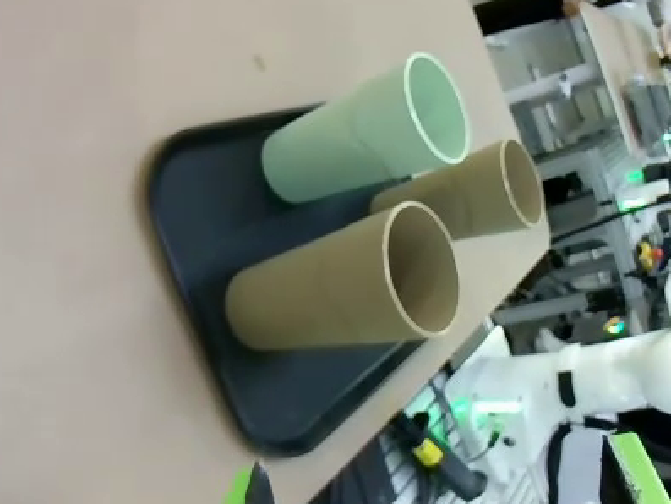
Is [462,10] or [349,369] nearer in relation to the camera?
[349,369]

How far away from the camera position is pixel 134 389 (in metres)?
0.384

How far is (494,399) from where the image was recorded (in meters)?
0.923

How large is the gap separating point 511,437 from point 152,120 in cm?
74.8

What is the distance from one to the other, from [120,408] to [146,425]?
0.022m

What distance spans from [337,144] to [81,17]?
0.216 m

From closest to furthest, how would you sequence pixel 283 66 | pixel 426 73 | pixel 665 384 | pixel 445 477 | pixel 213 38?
pixel 426 73 → pixel 213 38 → pixel 283 66 → pixel 665 384 → pixel 445 477

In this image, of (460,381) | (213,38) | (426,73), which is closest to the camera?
(426,73)

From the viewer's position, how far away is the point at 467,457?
90.7 centimetres

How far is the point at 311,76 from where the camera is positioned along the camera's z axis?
1.957ft

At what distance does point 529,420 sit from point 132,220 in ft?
2.344

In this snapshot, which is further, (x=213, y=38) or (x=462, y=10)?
(x=462, y=10)

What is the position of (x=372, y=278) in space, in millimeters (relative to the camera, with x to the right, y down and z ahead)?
(21, 15, 351)

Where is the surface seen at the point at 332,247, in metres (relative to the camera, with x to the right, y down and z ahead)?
(-0.002, -0.003, 0.383)

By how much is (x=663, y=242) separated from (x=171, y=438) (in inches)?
95.59

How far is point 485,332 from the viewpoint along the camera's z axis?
1.024 meters

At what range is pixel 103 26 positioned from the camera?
16.47 inches

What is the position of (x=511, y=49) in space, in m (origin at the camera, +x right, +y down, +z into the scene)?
(1.147, -1.342, 3.811)

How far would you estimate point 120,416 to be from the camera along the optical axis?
1.218 ft

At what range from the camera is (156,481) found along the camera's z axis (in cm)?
37.7

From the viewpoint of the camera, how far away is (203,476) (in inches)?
16.00

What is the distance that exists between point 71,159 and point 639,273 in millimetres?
2280

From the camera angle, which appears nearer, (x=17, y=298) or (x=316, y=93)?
(x=17, y=298)
